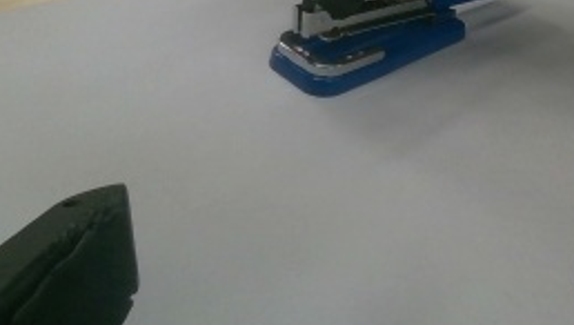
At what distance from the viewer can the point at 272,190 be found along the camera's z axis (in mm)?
214

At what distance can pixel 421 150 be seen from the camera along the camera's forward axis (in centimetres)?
23.5

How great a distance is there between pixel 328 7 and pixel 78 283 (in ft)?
0.73

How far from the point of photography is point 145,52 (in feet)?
1.02

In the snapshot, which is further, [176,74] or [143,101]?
[176,74]

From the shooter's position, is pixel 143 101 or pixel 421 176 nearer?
pixel 421 176

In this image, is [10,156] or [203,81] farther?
[203,81]

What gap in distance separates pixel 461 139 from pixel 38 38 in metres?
0.27

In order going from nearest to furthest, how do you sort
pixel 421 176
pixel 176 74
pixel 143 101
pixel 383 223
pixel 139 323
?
1. pixel 139 323
2. pixel 383 223
3. pixel 421 176
4. pixel 143 101
5. pixel 176 74

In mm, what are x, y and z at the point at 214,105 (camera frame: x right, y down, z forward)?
(-39, -31, 265)

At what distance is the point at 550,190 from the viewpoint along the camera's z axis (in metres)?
0.21

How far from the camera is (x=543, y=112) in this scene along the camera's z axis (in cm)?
26.2

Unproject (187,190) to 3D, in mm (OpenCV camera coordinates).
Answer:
(-43, 12, 214)

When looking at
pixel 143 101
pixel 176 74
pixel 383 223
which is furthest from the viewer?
pixel 176 74

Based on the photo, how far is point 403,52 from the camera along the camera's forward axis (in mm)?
293

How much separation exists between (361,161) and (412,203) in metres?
0.03

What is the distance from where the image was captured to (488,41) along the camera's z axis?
32.7 cm

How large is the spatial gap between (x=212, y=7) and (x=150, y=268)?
239 mm

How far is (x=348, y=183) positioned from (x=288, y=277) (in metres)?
0.06

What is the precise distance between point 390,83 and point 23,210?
0.653 ft

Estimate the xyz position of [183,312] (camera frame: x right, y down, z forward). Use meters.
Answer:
(-0.035, 0.052, 0.167)

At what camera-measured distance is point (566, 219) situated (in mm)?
201

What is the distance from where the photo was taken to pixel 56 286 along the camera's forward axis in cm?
6.6
